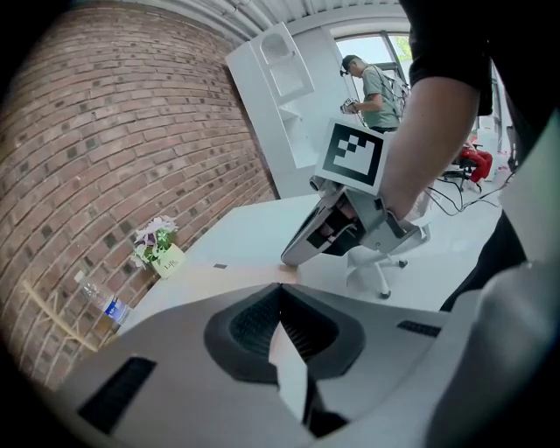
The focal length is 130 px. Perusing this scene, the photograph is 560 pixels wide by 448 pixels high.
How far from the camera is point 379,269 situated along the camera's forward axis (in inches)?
26.07

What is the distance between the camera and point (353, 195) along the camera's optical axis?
0.114 m

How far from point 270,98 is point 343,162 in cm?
108.9

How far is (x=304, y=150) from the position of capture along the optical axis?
1587 millimetres

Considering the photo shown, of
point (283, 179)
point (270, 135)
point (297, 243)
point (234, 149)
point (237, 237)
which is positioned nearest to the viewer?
point (297, 243)

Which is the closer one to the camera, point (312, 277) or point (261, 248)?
point (312, 277)

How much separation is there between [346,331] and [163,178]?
0.705m

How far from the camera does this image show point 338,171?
0.376ft

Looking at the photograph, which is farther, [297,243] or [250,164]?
[250,164]

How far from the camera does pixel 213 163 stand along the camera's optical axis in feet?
2.253

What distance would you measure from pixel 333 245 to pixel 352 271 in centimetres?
74.3

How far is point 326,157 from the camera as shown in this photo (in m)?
0.116

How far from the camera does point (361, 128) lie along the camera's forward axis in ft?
0.343

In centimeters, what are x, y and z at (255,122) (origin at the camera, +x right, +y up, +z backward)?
(-19.4, 80.2, -93.1)

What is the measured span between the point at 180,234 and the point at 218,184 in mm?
357

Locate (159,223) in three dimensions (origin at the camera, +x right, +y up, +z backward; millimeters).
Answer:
(-415, -10, -366)

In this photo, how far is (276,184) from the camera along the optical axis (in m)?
1.213

